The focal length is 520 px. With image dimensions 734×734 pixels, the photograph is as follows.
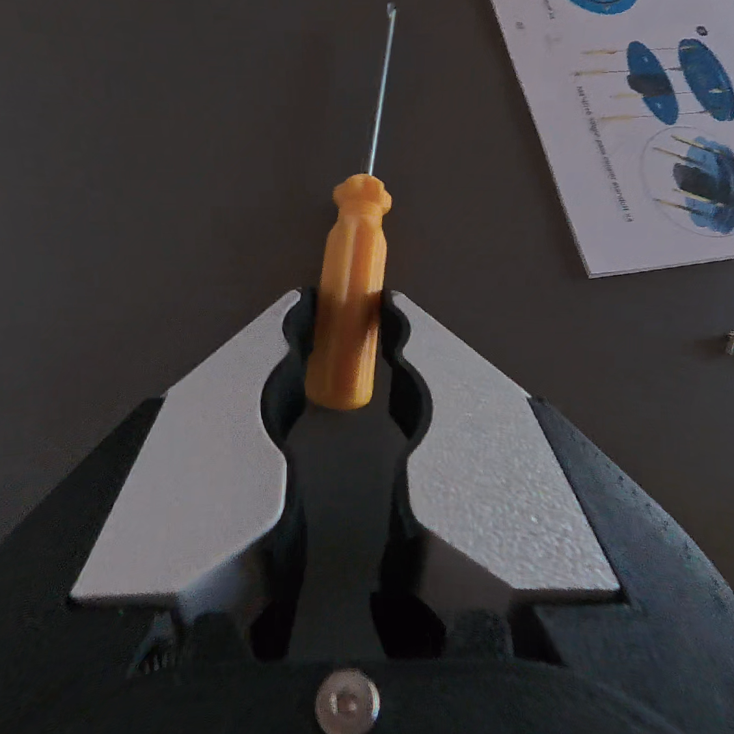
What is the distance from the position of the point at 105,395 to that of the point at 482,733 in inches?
4.81

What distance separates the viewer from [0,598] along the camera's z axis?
0.209 ft

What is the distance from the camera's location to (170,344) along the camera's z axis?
0.145 metres

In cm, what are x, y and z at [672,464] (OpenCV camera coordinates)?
(9.2, 2.9, 16.3)

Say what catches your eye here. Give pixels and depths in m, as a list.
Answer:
- dark worktop (69, 53): 0.161 m
- orange screwdriver (350, 289): 0.137 m

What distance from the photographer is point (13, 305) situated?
0.140m

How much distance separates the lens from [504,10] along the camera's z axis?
0.651ft

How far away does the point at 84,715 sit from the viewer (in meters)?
0.051

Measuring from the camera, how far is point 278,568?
0.074 metres

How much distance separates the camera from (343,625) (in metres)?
0.136

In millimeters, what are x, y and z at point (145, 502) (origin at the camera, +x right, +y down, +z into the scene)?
(-32, 19, 76)

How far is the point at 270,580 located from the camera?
0.241 ft
